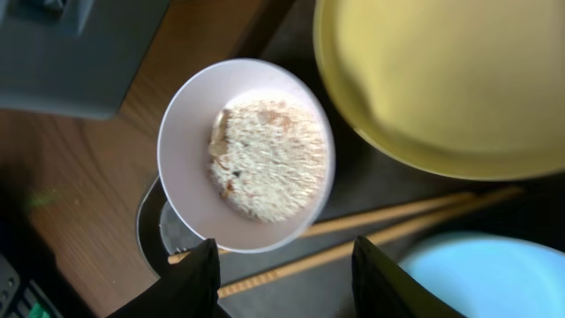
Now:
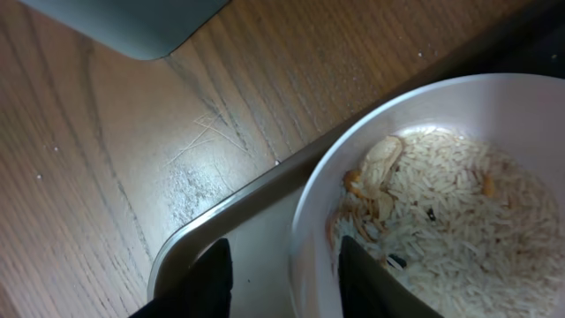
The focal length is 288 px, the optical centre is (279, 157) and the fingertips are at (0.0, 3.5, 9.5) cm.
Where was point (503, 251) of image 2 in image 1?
[283, 149]
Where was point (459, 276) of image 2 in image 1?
[265, 170]
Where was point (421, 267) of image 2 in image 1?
[246, 173]
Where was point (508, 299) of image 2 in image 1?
[295, 174]
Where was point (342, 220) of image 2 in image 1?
[211, 164]
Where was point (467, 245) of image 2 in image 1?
[264, 152]
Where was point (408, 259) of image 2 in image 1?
[240, 171]
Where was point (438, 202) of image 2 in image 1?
[246, 136]
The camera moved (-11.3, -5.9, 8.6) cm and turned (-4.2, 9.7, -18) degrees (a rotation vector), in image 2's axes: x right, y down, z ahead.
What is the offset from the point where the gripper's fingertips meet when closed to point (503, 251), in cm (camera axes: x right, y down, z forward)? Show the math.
Match in image 1: (283, 149)
Lens distortion: small
Corrected for the turn = (283, 149) rotated by (4.2, -9.7, 18) degrees = (240, 122)
Disparity in x = 240 - 503 = -263 px
Pixels from centre = 240 - 279 = -39 px
Depth = (focal length · move right - pixels from centre · move ahead) / disparity = (288 · (-11.3) - (-39) · 8.6) / (-263) = (-3254.4 - (-335.4)) / (-263) = -2919 / (-263) = 11.1 cm
Right of the camera ≈ 8.8 cm
Down from the camera ≈ 3.7 cm
Offset = (right, down, depth) - fingertips = (8.8, 3.7, 11.1) - (0.0, 3.5, 9.5) = (8.8, 0.2, 1.6) cm
Between the fingers? no
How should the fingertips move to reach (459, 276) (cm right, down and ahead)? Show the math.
Match in image 1: (265, 170)
Lens distortion: small
Corrected for the turn = (265, 170) rotated by (4.2, -9.7, 18) degrees = (216, 136)
Disparity in x = 216 - 459 = -243 px
Pixels from centre = 216 - 279 = -63 px
Depth = (focal length · move right - pixels from centre · move ahead) / disparity = (288 · (-11.3) - (-63) · 8.6) / (-243) = (-3254.4 - (-541.8)) / (-243) = -2712.6 / (-243) = 11.2 cm
Right of the camera = (x - centre x) · depth / focal length = (459 - 279) · 11.2 / 288 = 7.0 cm
Down from the camera = (y - centre y) · depth / focal length = (276 - 157) · 11.2 / 288 = 4.6 cm
Offset = (right, down, depth) - fingertips = (7.0, 4.6, 11.2) - (0.0, 3.5, 9.5) = (7.0, 1.1, 1.7) cm
Between the fingers? no
